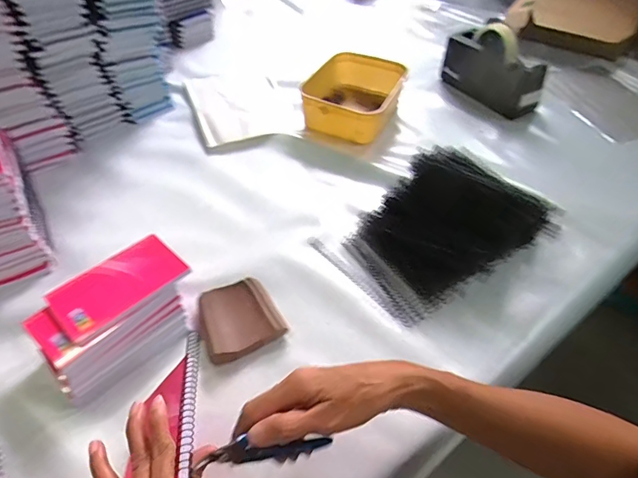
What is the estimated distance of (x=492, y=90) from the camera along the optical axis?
87.6cm

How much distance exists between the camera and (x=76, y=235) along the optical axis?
0.59 m

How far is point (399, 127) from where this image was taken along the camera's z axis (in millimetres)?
804

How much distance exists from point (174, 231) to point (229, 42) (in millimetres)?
959

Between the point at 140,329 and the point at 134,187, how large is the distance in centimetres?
30.2

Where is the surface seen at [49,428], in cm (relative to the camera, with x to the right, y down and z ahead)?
(-26.4, 18.5, 41.0)

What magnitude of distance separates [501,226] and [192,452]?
1.366 feet

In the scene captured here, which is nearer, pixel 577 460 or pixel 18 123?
pixel 577 460

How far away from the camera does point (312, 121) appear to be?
76.4 centimetres

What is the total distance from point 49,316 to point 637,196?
1081 millimetres

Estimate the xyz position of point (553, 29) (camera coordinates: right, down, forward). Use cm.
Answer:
(53.3, -47.7, 95.1)

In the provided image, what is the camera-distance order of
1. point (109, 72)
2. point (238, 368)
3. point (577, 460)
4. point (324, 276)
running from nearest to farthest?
point (577, 460), point (238, 368), point (324, 276), point (109, 72)

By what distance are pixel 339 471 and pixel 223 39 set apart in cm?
130.1

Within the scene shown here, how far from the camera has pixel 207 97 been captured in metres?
0.84

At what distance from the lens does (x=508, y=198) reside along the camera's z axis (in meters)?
0.49

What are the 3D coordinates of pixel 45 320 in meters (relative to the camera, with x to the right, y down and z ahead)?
(-0.278, 0.083, 0.426)

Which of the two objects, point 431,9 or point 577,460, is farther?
point 431,9

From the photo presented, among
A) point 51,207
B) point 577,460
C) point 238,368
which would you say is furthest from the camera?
point 51,207

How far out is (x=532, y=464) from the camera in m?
0.35

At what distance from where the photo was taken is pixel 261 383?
0.44 metres

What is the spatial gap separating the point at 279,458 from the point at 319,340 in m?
0.14

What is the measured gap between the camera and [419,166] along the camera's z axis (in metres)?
0.56

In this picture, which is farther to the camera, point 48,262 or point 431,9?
point 431,9
